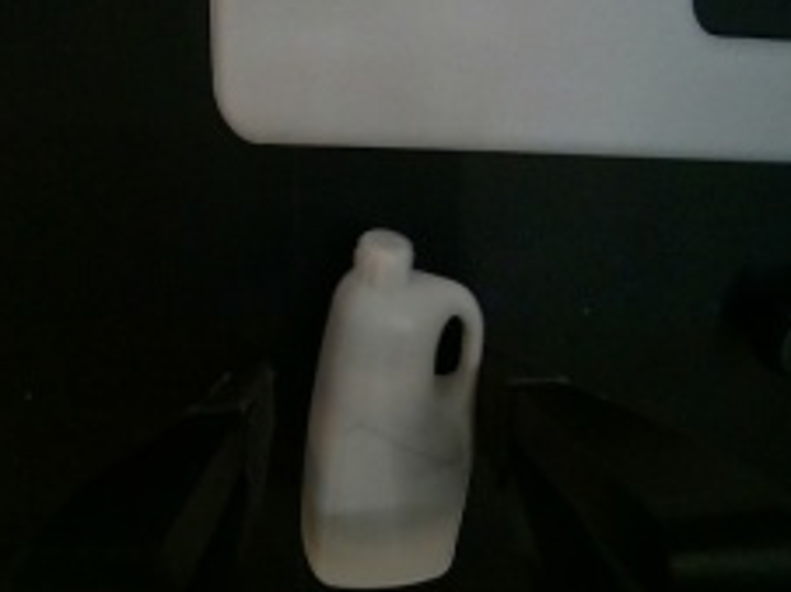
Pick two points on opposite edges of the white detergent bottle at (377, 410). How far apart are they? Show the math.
True size ≈ 3.8 cm
Endpoints: (314, 404), (471, 420)
Size in pixels = sqrt((471 - 314)^2 + (420 - 404)^2) = 158 px
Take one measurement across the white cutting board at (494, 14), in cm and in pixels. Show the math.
True size ≈ 10.4 cm
Endpoints: (215, 14), (691, 14)
Size in pixels = 691 - 215 = 476 px
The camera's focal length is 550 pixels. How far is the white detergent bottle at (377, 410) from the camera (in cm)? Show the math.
Depth = focal length * true size / size in pixels = 550 * 3.8 / 158 = 13.2 cm
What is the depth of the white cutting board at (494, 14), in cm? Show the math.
Depth = focal length * true size / size in pixels = 550 * 10.4 / 476 = 12.0 cm
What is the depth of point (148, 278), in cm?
13.2
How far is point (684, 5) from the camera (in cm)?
12.1
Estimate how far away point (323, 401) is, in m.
0.13
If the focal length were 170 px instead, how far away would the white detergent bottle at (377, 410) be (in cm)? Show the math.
Depth = focal length * true size / size in pixels = 170 * 3.8 / 158 = 4.1 cm
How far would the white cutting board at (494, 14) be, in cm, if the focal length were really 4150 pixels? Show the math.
Depth = focal length * true size / size in pixels = 4150 * 10.4 / 476 = 90.7 cm
